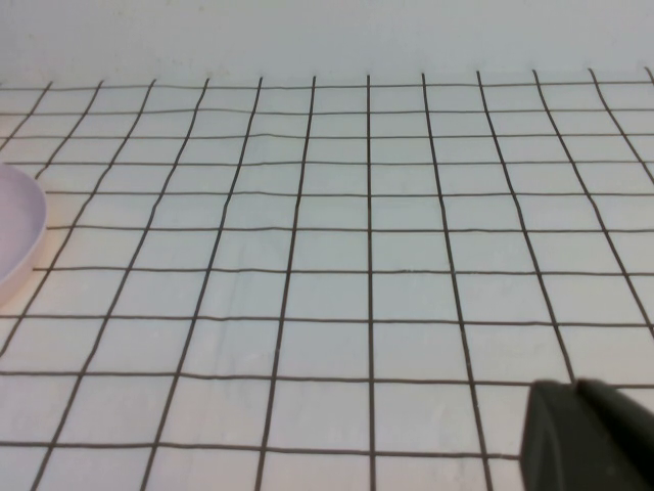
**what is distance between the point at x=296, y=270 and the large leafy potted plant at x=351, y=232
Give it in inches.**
not in frame

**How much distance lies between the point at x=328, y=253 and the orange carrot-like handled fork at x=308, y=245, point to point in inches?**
orange carrot-like handled fork not found

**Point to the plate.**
x=17, y=230

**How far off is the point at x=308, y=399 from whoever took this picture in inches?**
13.0

